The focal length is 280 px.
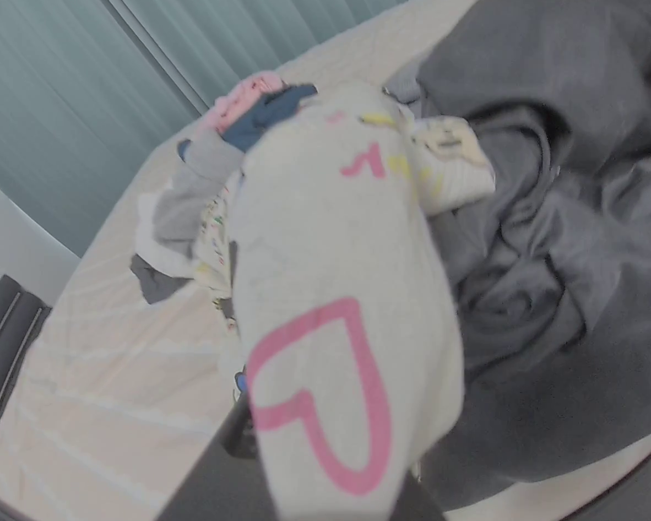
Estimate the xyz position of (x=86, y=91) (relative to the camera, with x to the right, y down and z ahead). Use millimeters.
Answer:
(-1175, -784, 939)

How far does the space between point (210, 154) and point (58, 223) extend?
2.115 m

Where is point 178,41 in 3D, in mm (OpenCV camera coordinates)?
(-613, -906, 869)

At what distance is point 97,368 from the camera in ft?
1.054

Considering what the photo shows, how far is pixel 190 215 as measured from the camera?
31.1 centimetres

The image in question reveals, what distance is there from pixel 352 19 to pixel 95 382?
139.6 centimetres

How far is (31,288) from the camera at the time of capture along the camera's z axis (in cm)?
134.7

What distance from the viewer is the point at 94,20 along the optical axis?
697 millimetres

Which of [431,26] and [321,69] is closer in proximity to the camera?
[431,26]

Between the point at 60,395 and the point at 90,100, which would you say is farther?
the point at 90,100

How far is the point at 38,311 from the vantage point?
137.6cm

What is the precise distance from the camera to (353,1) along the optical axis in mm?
869

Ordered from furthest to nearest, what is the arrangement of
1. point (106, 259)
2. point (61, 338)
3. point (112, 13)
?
point (112, 13) > point (106, 259) > point (61, 338)

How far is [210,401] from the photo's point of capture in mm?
225

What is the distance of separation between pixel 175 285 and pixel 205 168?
154mm

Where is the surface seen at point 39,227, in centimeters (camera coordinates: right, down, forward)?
(-205.3, -13.3, 145.6)

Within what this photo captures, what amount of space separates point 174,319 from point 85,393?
191 mm

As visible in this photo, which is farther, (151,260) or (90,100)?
(90,100)

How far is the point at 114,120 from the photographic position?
1.096m

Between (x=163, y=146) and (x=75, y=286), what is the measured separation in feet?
2.372

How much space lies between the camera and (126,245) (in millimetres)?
533

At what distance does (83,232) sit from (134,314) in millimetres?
1923

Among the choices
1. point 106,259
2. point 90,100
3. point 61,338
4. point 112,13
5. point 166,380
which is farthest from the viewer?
point 90,100
